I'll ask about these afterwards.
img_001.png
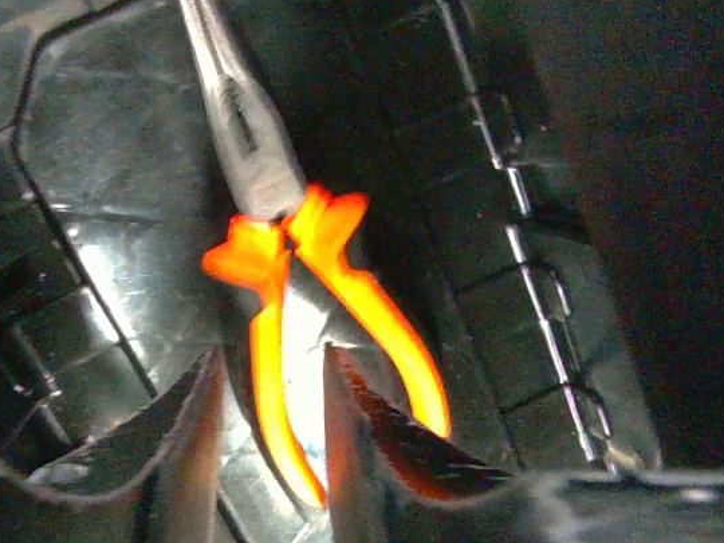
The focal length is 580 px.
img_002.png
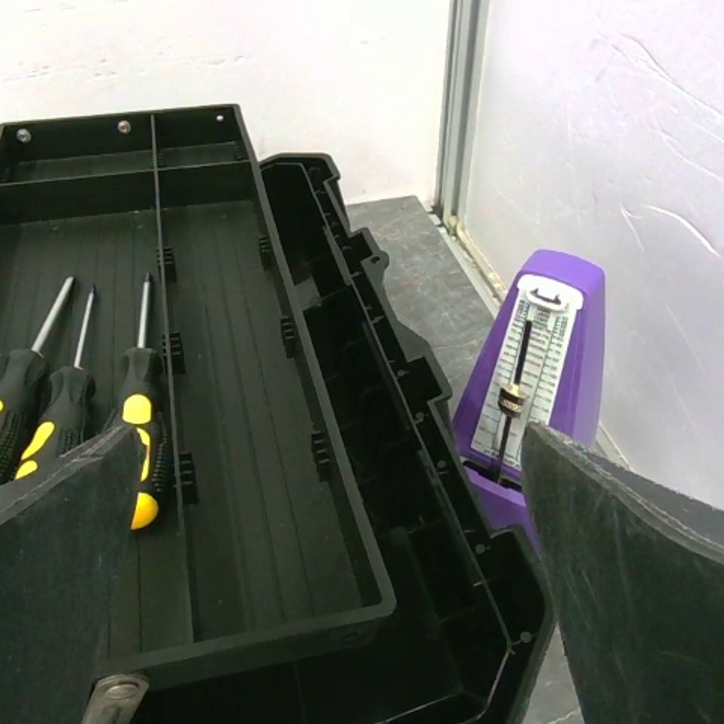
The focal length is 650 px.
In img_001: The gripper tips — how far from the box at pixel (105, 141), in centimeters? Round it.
Approx. 8 centimeters.

